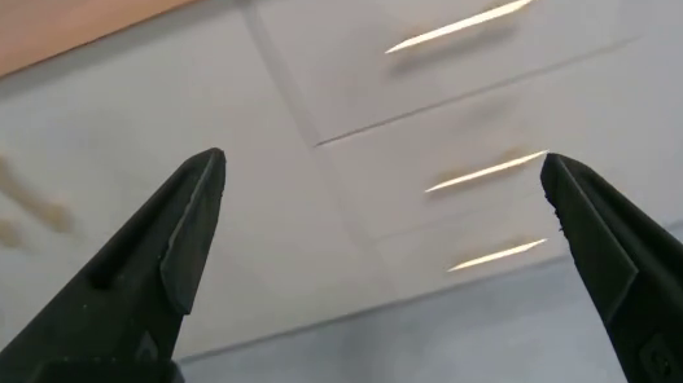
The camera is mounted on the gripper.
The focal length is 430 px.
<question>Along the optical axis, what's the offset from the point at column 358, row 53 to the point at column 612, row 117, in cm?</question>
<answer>roughly 9.7 cm</answer>
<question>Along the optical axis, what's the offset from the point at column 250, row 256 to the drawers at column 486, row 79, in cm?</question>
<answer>roughly -17.0 cm</answer>
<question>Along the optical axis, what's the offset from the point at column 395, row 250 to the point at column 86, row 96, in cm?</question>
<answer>roughly -23.1 cm</answer>
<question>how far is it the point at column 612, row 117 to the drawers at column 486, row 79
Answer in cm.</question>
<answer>roughly 19.4 cm</answer>
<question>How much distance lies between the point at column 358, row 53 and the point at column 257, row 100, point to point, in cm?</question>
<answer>roughly 11.7 cm</answer>
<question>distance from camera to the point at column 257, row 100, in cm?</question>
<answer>roughly 44.6 cm</answer>
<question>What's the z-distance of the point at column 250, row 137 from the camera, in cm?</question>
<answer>roughly 47.8 cm</answer>
